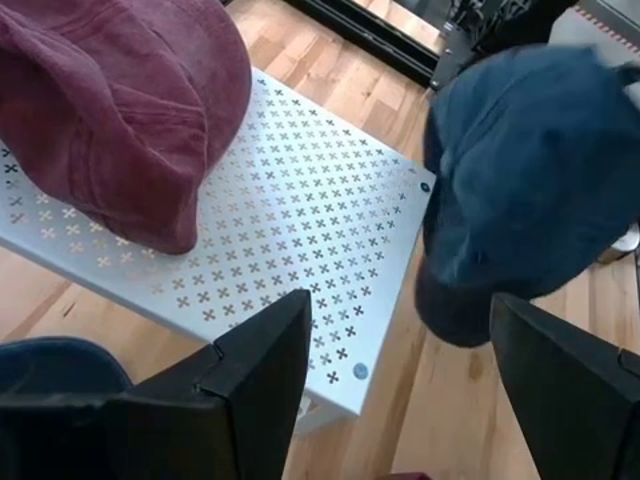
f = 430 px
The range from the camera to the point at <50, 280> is 0.37 metres.
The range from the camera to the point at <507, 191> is 0.23 metres.
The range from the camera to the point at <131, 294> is 0.25 metres.
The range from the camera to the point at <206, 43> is 0.31 metres.
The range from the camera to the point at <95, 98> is 0.18 metres.
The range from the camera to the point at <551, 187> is 0.23 metres.
